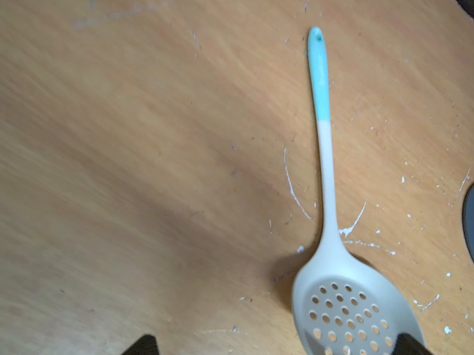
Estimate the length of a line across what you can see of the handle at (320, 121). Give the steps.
True span ~ 21.2 cm
Endpoints: (313, 28), (331, 244)
Apparent span = sqrt((331 - 313)**2 + (244 - 28)**2) = 217 px
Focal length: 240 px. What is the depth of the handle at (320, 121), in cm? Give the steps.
Distance = focal length * true span / apparent span = 240 * 21.2 / 217 = 23.4 cm
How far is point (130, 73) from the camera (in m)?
0.189
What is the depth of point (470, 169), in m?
0.313
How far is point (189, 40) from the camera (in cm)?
21.3
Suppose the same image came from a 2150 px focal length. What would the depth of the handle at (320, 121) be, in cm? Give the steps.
Distance = focal length * true span / apparent span = 2150 * 21.2 / 217 = 210.0 cm
